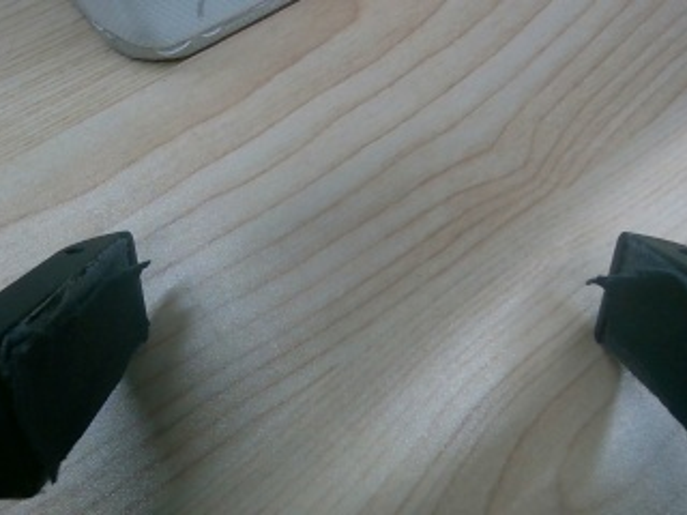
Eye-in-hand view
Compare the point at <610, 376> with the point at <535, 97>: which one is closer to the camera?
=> point at <610, 376>
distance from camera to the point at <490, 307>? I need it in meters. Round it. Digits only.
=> 0.10
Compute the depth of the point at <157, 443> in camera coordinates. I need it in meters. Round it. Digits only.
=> 0.09
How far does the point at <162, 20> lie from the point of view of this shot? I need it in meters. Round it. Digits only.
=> 0.12
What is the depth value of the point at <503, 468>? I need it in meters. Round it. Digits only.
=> 0.09
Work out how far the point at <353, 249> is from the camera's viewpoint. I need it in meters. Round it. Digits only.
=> 0.10
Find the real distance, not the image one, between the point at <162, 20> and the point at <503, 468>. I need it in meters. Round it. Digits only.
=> 0.13
